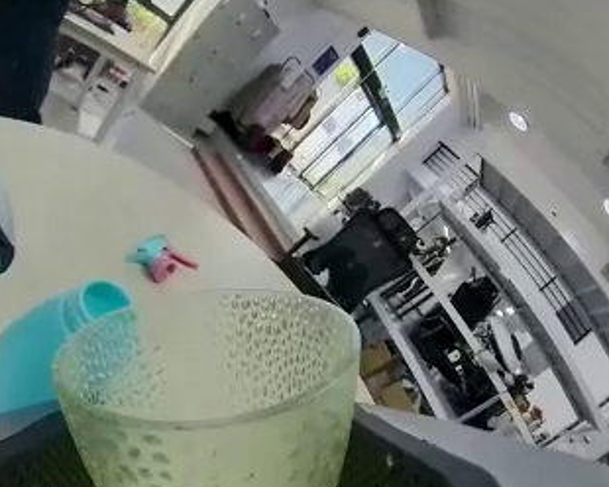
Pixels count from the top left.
**what depth is pixel (236, 93) at
No need to be exact.**
The camera is 438 centimeters from pixel (236, 93).

**How far is pixel (401, 14) from where the picture was taken? No need to be exact.**
Somewhere near 303 centimeters.

**What is the depth value of pixel (83, 222)? No need to be exact.**
Roughly 27 centimeters.

